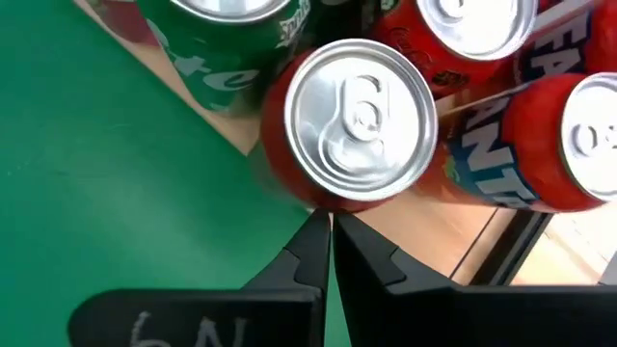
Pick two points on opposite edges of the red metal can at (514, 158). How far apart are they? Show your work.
Physical size ≈ 5.7 cm
Opposite edges: (514, 90), (514, 207)
Size in pixels = 207 - 90 = 117 px
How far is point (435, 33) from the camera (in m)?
0.111
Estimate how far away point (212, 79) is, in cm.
13.1
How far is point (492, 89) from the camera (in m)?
0.211
